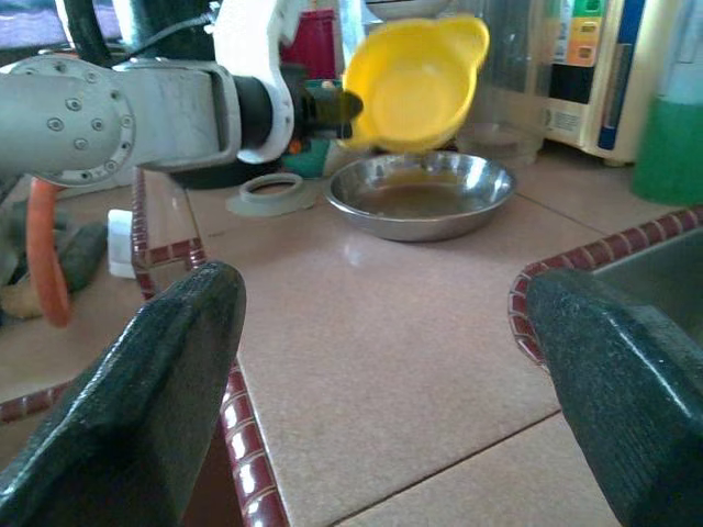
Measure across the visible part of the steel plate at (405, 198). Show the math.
True span ≈ 14.5 cm
Edges: (330, 205), (514, 189)
Span in pixels = √((514 - 330)² + (205 - 189)²) = 185 px
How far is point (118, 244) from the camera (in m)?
0.500
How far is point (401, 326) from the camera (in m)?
0.265
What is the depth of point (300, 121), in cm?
29.9
